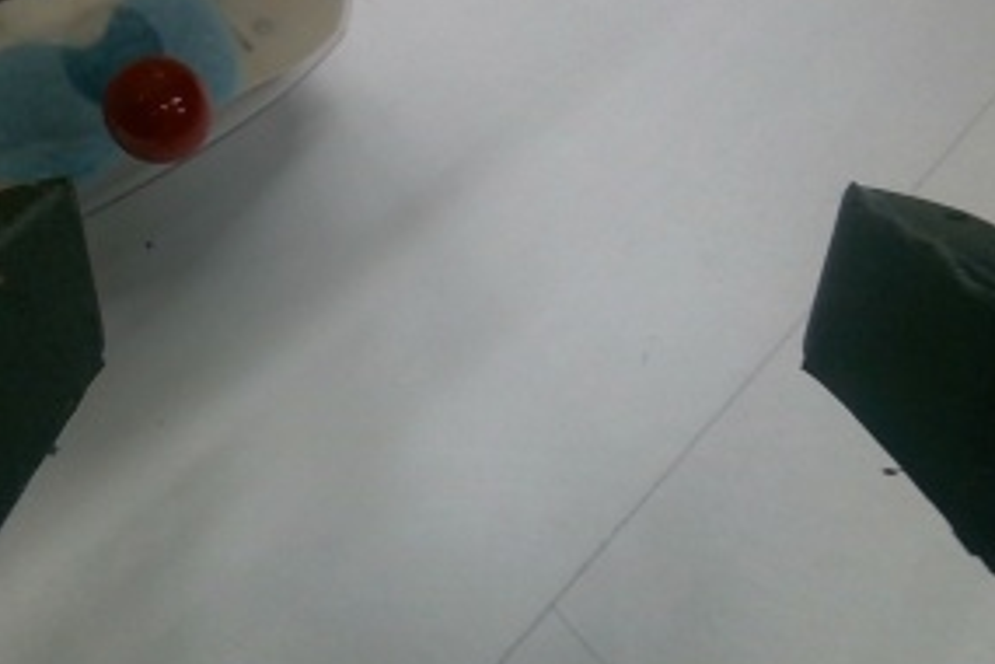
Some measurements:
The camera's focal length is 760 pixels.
Is it true that the red knob is anywhere but the left half of the image? No.
Of two statements, 'the red knob is left of the centre' and 'the red knob is right of the centre', which is false, the second or the first? The second.
